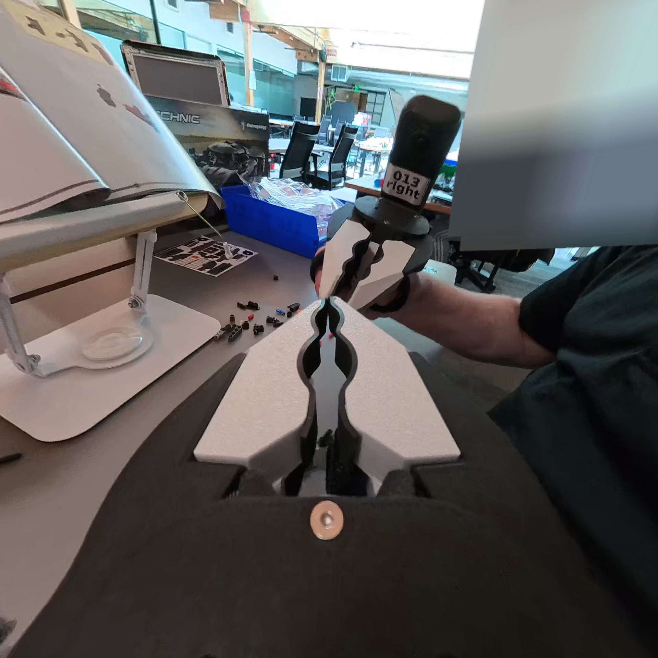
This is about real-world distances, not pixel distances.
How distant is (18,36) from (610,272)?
0.56 m

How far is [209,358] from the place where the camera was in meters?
0.36

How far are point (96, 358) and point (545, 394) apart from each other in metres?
0.46

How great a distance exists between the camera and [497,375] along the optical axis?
157.6 cm

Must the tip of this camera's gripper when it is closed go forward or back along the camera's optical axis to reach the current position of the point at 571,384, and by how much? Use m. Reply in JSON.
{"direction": "forward", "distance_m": 0.071}

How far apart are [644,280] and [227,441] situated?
0.30 metres

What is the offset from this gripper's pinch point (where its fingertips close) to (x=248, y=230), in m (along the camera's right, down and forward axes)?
(-0.205, -0.236, 0.555)

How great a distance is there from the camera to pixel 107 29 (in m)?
4.46

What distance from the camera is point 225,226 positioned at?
0.76 metres

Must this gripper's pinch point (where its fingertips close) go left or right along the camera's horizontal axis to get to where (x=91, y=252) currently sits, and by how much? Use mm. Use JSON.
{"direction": "left", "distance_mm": 467}

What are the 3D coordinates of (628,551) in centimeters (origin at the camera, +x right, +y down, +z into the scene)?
(15.2, 11.3, 14.0)

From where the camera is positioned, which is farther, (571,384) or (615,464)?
(571,384)

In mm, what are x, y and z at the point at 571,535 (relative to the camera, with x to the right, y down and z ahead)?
(146, 124, 166)

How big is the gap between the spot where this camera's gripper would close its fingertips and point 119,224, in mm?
238

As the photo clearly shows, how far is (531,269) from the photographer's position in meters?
3.09

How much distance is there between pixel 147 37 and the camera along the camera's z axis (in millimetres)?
4581

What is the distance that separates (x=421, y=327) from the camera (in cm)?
38.9

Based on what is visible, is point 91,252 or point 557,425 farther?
point 91,252

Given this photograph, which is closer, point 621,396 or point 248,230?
point 621,396

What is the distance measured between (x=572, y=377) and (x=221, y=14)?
7.75m

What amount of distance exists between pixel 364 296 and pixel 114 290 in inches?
18.21

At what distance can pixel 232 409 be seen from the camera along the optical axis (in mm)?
75

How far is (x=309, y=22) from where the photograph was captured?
4787 mm

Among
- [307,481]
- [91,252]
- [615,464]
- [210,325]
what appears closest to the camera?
[615,464]

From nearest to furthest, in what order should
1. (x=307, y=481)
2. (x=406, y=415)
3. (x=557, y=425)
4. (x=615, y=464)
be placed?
(x=406, y=415), (x=615, y=464), (x=557, y=425), (x=307, y=481)

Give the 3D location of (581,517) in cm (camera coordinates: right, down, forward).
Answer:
(14.8, 11.1, 16.2)
